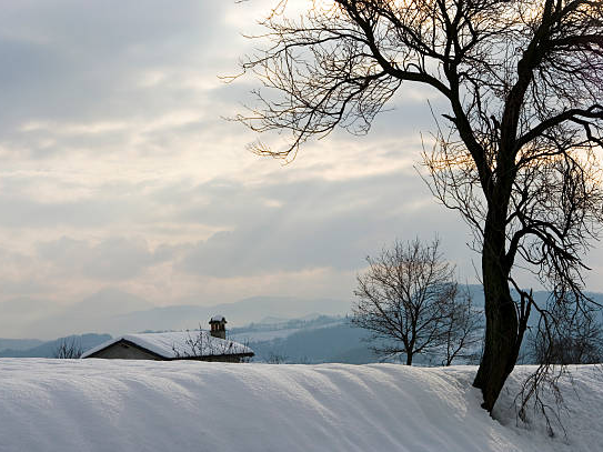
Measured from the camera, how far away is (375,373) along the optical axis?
30.9 feet

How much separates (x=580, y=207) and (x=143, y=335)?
27.3 m

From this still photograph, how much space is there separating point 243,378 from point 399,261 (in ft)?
90.0

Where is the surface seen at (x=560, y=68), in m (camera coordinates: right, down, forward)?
(4.55, -2.77, 11.30)

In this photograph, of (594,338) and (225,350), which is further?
(225,350)

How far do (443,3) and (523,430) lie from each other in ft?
23.7

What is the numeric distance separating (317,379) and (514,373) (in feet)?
16.7

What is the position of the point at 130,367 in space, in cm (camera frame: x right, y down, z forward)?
(-227, 187, 848)

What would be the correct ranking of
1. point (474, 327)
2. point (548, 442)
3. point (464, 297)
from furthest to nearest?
point (474, 327) → point (464, 297) → point (548, 442)

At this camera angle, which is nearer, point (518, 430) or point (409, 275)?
point (518, 430)

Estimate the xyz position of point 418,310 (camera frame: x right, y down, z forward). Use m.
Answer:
(5.83, 4.22, 32.09)

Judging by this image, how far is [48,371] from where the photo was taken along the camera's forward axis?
7.54m

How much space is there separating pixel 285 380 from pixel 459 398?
3.40m

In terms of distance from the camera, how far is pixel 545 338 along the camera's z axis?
986cm

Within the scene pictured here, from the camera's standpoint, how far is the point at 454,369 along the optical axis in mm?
11778

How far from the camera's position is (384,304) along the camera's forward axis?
108 feet

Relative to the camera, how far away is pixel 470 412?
383 inches

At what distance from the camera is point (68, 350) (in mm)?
35725

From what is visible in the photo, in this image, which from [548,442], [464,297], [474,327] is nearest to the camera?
[548,442]

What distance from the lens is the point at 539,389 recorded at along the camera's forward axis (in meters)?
11.2

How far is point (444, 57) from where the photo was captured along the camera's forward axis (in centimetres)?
1121

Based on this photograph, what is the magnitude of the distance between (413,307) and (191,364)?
967 inches
